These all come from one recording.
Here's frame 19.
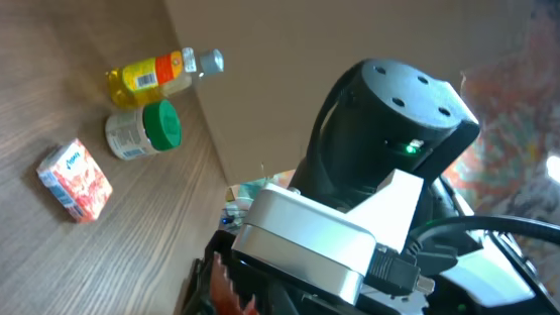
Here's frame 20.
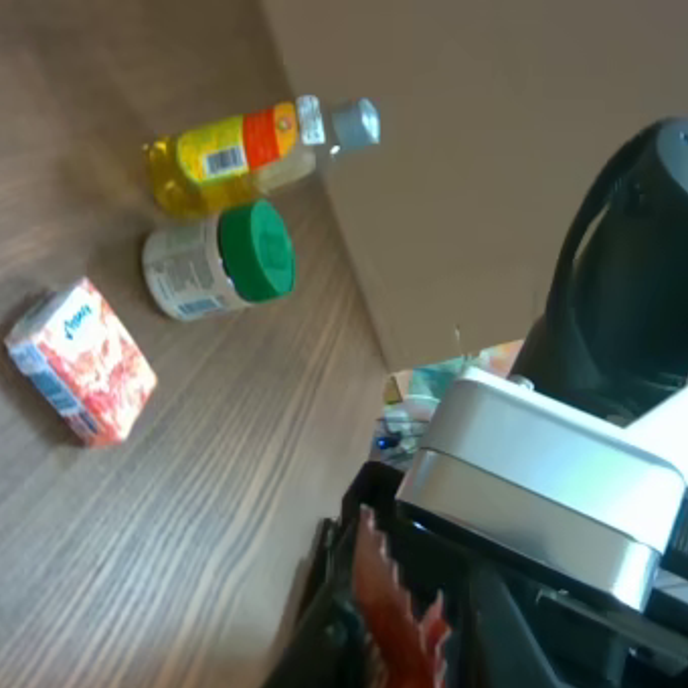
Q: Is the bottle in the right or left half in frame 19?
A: left
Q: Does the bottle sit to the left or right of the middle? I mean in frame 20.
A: left
